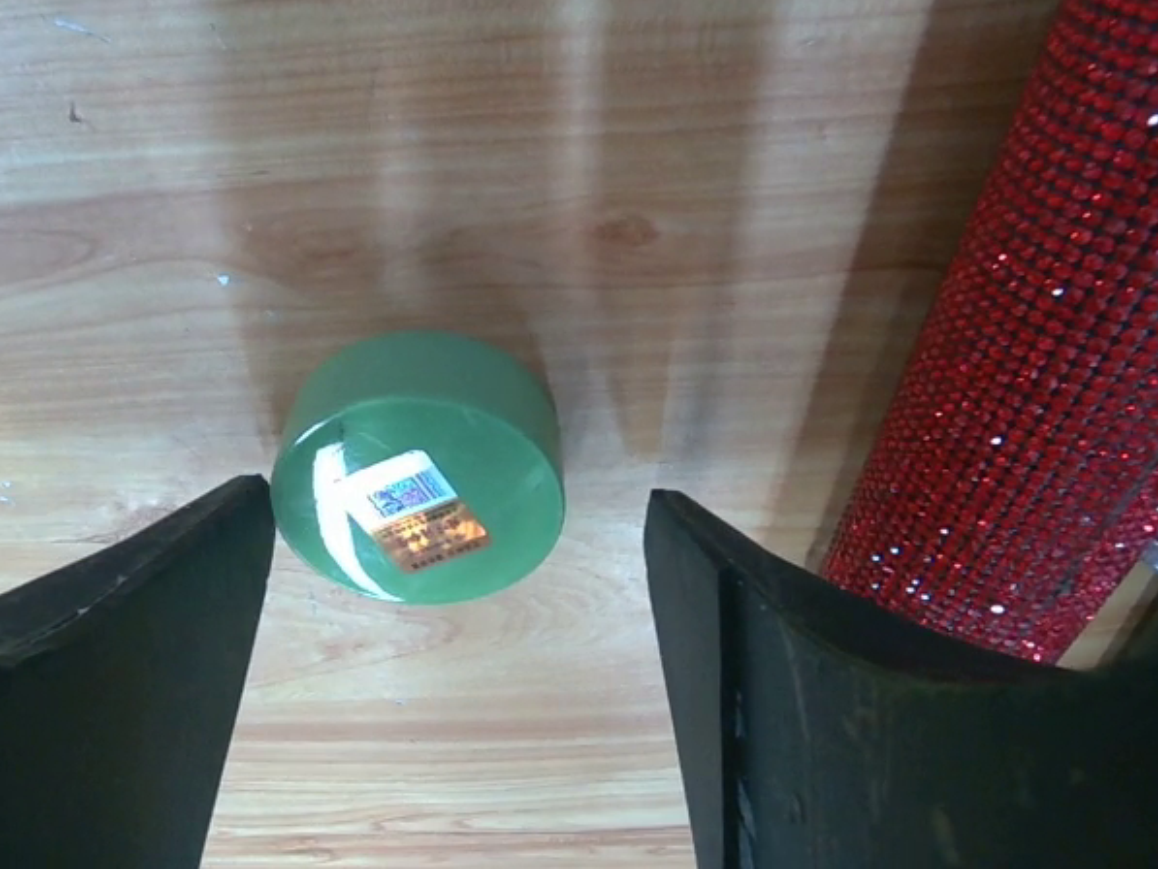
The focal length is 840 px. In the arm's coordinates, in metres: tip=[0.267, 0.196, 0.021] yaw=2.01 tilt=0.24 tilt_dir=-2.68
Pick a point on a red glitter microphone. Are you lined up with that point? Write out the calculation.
Red glitter microphone: at (1122, 324)
Spot straight below the gripper: (455, 499)
Offset right in the image ~ 0.080 m
Offset up in the image ~ 0.052 m
Image right, in the arm's axes = (cos(yaw), sin(yaw)) = (cos(2.01), sin(2.01)) = (-0.425, 0.905)
Image up, in the arm's axes = (-sin(yaw), cos(yaw)) = (-0.905, -0.425)
Move = offset right * image right + offset up * image up = 0.080 * (-0.425, 0.905) + 0.052 * (-0.905, -0.425) = (-0.081, 0.050) m
Goal = tip + move = (0.267, 0.196) + (-0.081, 0.050) = (0.186, 0.246) m
Length of the move = sqrt((-0.081)**2 + 0.050**2) = 0.095 m
Lined up (within 0.02 m)? 0.095 >= 0.02, so no
